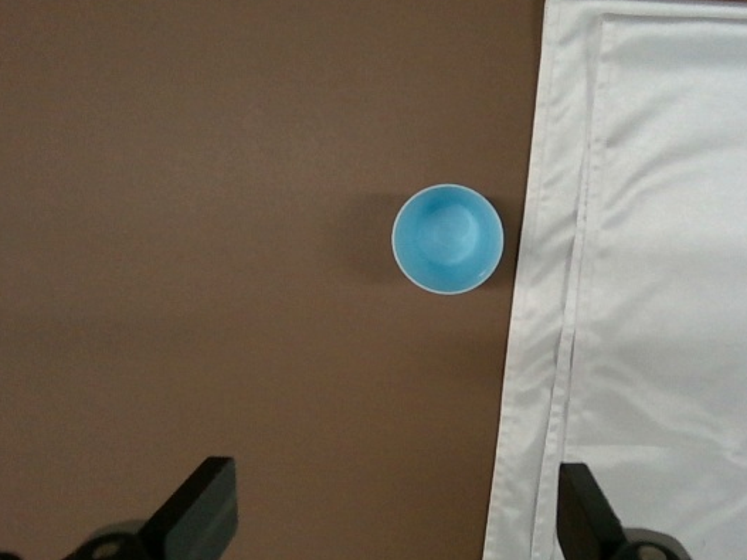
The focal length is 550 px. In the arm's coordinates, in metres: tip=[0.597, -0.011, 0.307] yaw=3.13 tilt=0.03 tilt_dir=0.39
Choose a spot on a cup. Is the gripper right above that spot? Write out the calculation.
Cup: pixel (447, 238)
Going straight down, the gripper lands at: (430, 316)
Gap right in the picture ≈ 0.014 m
Gap up in the picture ≈ 0.066 m
Picture right, in the arm's axes = (cos(yaw), sin(yaw)) = (cos(3.13), sin(3.13)) = (-1.000, 0.012)
Picture up, in the arm's axes = (-sin(yaw), cos(yaw)) = (-0.012, -1.000)
Move = gap right × picture right + gap up × picture up = 0.014 × (-1.000, 0.012) + 0.066 × (-0.012, -1.000) = (-0.015, -0.066) m
Target = tip + move = (0.597, -0.011) + (-0.015, -0.066) = (0.582, -0.077) m
Length of the move = √((-0.015)² + (-0.066)²) = 0.068 m
Lined up (within 0.02 m)? 0.068 ≥ 0.02, so no
